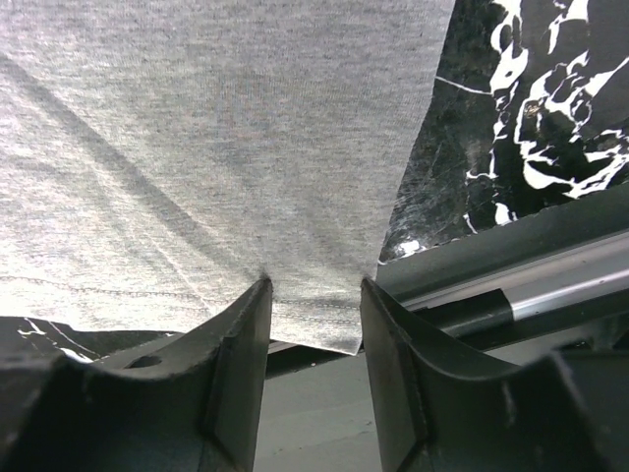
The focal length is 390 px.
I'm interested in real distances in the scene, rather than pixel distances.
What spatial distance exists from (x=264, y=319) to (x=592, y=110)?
123 millimetres

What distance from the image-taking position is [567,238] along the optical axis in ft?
0.530

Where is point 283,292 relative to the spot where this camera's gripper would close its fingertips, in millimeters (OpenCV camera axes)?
(-12, 1, 2)

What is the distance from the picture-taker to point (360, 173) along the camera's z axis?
12.1cm

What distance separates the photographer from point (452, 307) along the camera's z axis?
17.2cm

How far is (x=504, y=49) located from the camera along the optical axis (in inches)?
4.12

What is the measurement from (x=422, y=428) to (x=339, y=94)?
0.085 meters

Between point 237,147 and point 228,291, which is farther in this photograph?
point 228,291

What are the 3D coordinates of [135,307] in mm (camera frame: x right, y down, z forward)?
(-73, 27, 153)

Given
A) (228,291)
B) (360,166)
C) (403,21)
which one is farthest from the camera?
(228,291)

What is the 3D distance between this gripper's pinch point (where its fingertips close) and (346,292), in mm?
13

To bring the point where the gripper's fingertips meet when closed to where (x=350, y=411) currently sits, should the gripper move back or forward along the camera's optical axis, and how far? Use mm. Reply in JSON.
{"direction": "forward", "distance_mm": 50}

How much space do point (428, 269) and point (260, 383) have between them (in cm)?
8.7

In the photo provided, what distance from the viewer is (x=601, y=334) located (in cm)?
15.9

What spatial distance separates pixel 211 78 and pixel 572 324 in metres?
0.166

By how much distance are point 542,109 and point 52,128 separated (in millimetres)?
147

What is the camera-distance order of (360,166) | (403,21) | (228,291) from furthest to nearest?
(228,291)
(360,166)
(403,21)

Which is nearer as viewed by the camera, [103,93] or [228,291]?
[103,93]

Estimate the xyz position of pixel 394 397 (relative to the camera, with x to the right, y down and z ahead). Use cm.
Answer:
(1.7, 3.6, 8.8)

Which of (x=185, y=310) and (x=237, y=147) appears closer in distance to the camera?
(x=237, y=147)

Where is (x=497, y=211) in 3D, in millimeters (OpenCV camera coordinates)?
(63, -10, 134)

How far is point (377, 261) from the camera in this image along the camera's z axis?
0.470 feet

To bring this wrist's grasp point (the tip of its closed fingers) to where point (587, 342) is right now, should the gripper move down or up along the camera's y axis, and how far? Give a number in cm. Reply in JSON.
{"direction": "down", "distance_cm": 2.4}

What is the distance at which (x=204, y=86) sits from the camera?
107mm

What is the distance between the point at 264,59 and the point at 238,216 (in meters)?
0.050

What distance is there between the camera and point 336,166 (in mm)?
119

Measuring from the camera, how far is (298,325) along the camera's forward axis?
6.17 inches
